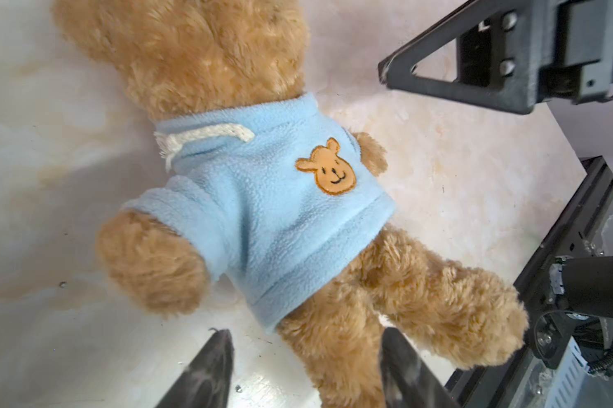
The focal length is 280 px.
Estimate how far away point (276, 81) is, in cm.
14.8
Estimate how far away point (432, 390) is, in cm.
6.2
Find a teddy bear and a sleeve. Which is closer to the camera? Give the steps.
Teddy bear: at (273, 208), depth ≈ 13.1 cm
Sleeve: at (179, 203), depth ≈ 10.9 cm
Comparison: 10.9 < 13.1
Answer: sleeve
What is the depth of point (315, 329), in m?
0.130
